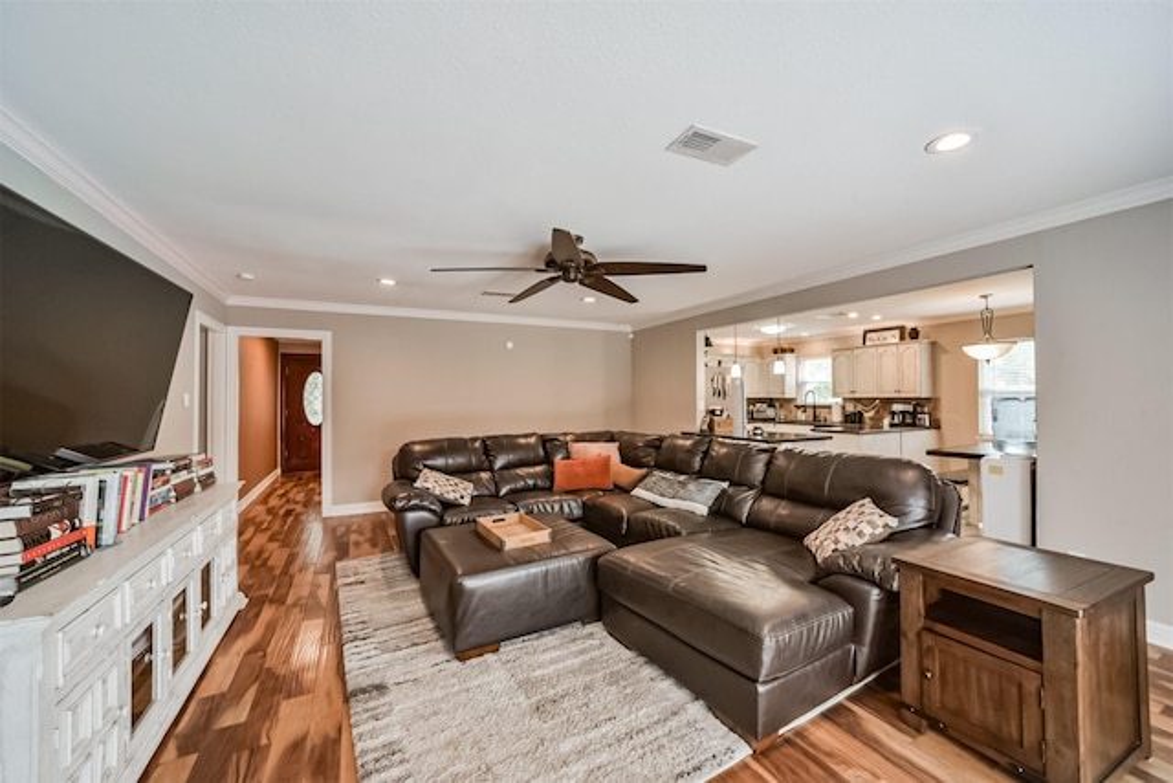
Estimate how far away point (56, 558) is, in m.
1.472
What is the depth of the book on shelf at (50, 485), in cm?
167.8
